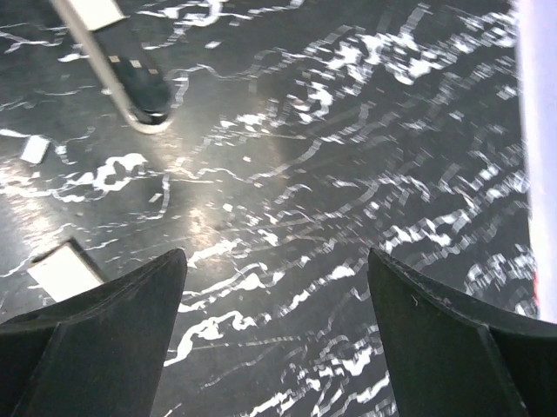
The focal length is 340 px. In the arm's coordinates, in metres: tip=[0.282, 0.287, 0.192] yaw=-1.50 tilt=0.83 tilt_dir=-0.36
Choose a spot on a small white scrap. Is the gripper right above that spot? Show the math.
Small white scrap: pixel (36, 148)
Where the gripper would land: (196, 210)
Error right in the picture ≈ -0.119 m
Error up in the picture ≈ 0.054 m
Picture right, in the arm's axes = (cos(yaw), sin(yaw)) = (cos(-1.50), sin(-1.50)) = (0.071, -0.997)
Picture up, in the arm's axes = (-sin(yaw), cos(yaw)) = (0.997, 0.071)
Move = error right * picture right + error up * picture up = -0.119 * (0.071, -0.997) + 0.054 * (0.997, 0.071) = (0.045, 0.122) m
New position = tip + move = (0.282, 0.287) + (0.045, 0.122) = (0.327, 0.409) m
Distance to move = sqrt(0.045^2 + 0.122^2) = 0.130 m
Lined up (within 0.02 m)? 0.130 >= 0.02, so no
